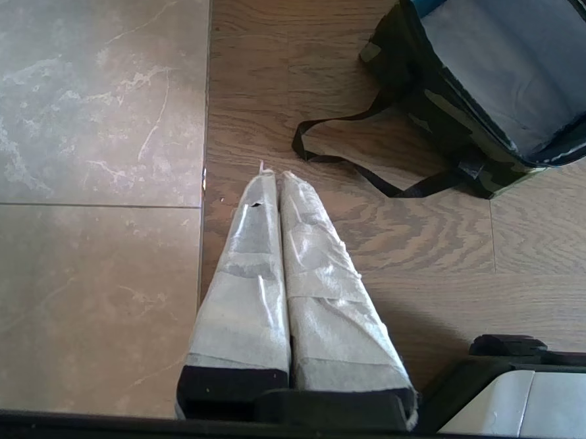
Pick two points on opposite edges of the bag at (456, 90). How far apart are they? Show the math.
Physical size: about 26.8 cm
Endpoints: (392, 9), (526, 178)
Size in pixels = sqrt((526 - 392)^2 + (178 - 9)^2) = 216 px
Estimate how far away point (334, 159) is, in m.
0.667
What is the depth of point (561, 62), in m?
0.597
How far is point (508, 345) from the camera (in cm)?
52.2
